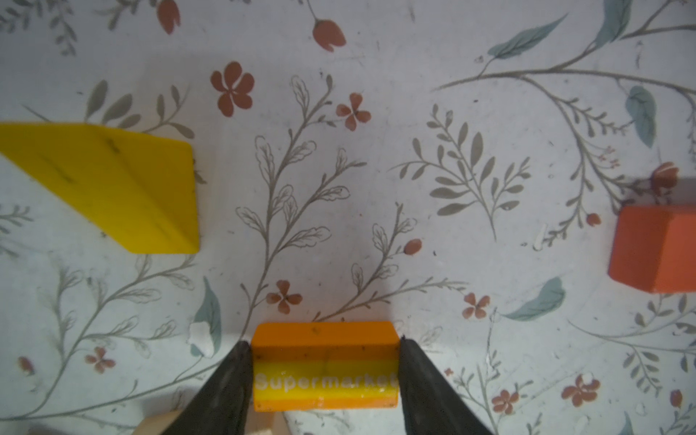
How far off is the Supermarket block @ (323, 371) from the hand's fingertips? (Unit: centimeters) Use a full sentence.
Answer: The Supermarket block @ (323, 371) is located 0.5 centimeters from the end effector's fingertips.
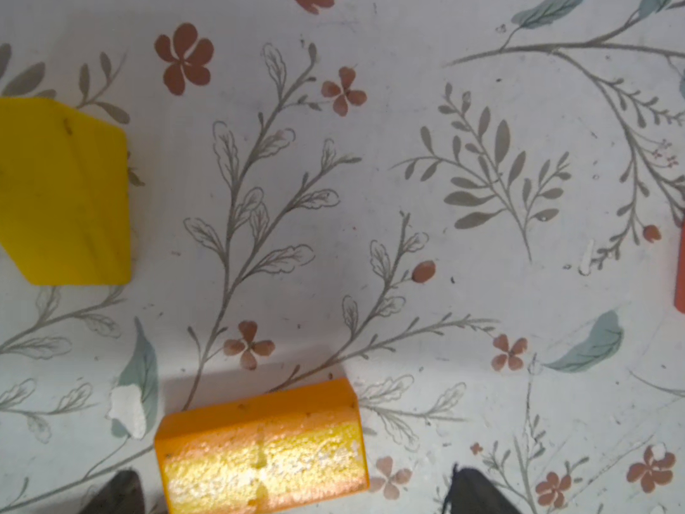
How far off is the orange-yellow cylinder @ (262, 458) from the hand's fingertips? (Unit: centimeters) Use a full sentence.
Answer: The orange-yellow cylinder @ (262, 458) is located 3.0 centimeters from the end effector's fingertips.
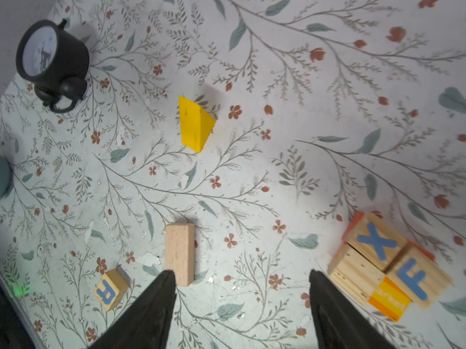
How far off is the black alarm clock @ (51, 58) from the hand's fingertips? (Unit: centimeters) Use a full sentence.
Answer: The black alarm clock @ (51, 58) is located 38.8 centimeters from the end effector's fingertips.
